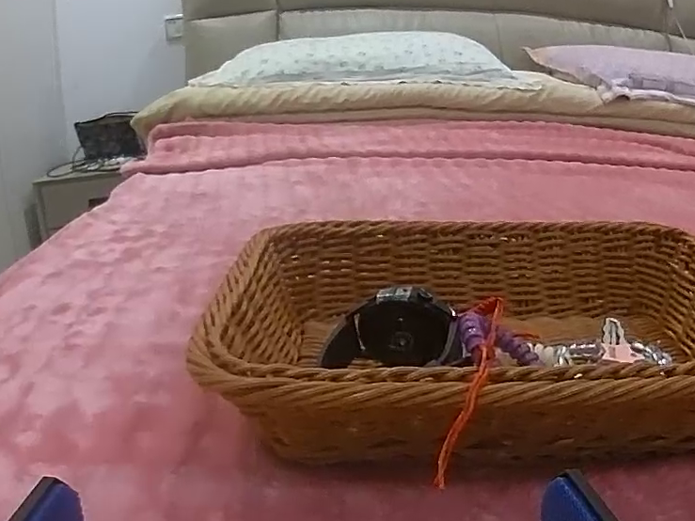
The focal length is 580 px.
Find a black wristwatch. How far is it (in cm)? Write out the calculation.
Location: (404, 328)
Endpoints: (337, 327), (457, 325)
Apparent size = √((457 − 337)² + (327 − 325)²) = 120 px
Actual size ≈ 5.7 cm
Depth = focal length × actual size / apparent size = 580 × 5.7 / 120 = 27.6 cm
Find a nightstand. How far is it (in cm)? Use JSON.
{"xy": [65, 192], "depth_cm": 162.1}
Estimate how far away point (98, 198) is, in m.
1.63
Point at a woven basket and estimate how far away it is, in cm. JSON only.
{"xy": [357, 413], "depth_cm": 21.3}
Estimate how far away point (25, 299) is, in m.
0.44
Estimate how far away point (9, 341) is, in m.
0.37
